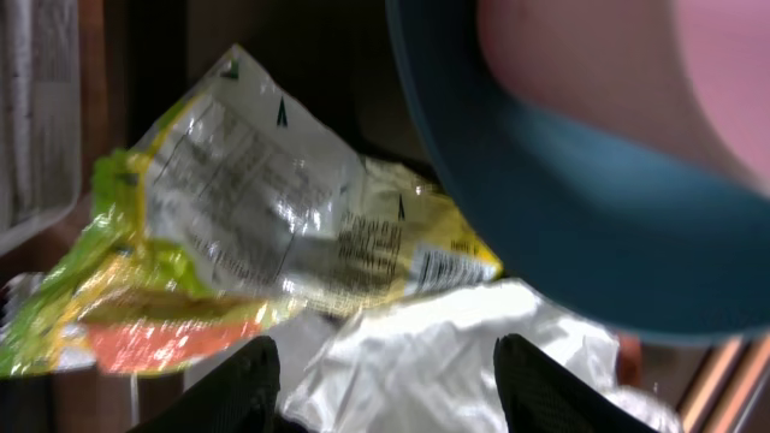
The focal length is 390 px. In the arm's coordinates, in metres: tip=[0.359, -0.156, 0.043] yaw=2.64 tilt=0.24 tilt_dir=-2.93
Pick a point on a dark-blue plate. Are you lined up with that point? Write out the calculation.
Dark-blue plate: pixel (629, 233)
Where the gripper would land: (372, 313)
Offset right in the picture: about 0.092 m
Offset up in the picture: about 0.016 m
Picture right, in the arm's axes = (cos(yaw), sin(yaw)) = (cos(2.64), sin(2.64)) = (-0.877, 0.481)
Picture up, in the arm's axes = (-sin(yaw), cos(yaw)) = (-0.481, -0.877)
Move = offset right * picture right + offset up * picture up = 0.092 * (-0.877, 0.481) + 0.016 * (-0.481, -0.877) = (-0.088, 0.030) m
Goal = tip + move = (0.359, -0.156) + (-0.088, 0.030) = (0.271, -0.126) m
Length of the move = sqrt((-0.088)^2 + 0.030^2) = 0.093 m
Lined up (within 0.02 m)? 0.093 >= 0.02, so no
